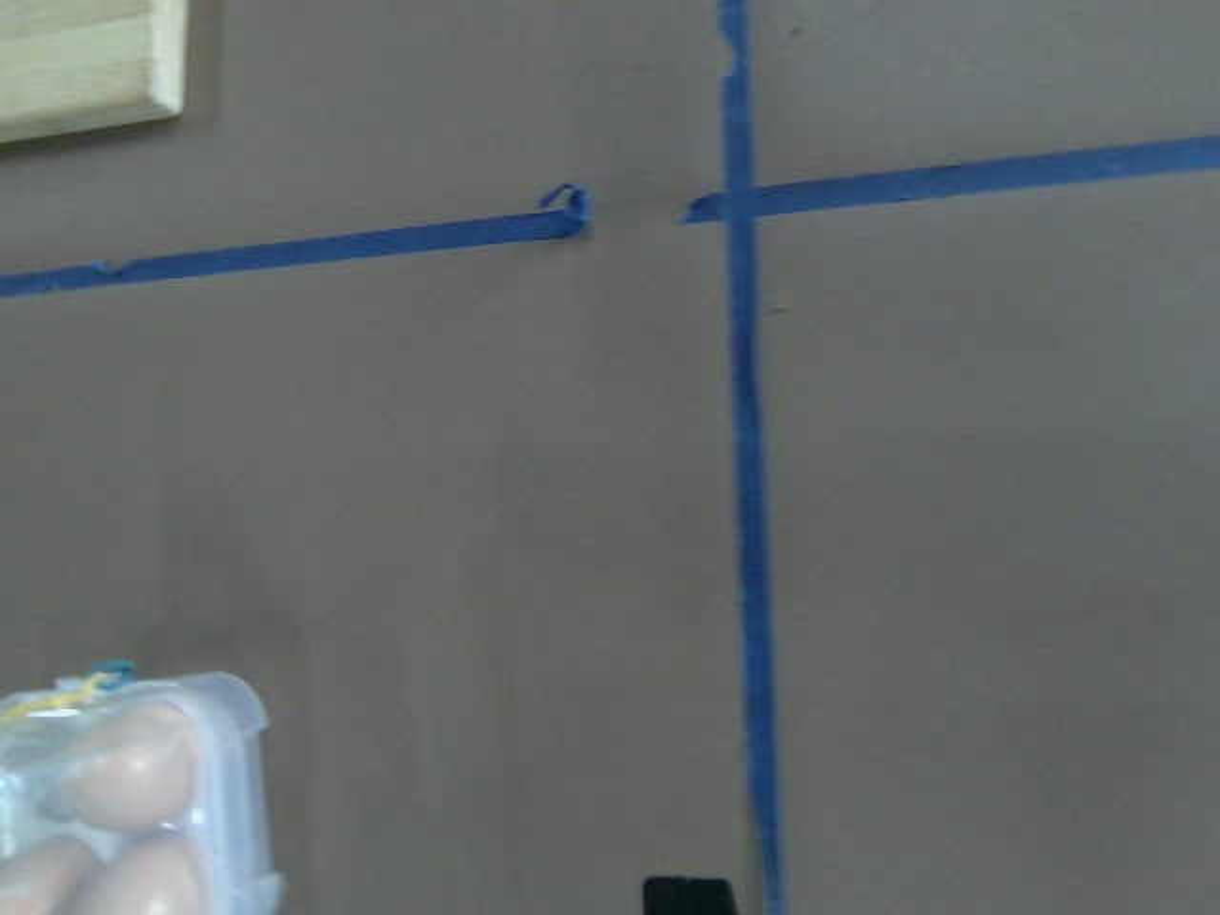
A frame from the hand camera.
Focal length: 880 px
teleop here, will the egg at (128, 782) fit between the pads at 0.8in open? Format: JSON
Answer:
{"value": false}
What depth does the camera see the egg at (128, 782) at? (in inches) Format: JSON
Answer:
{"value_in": 11.6}
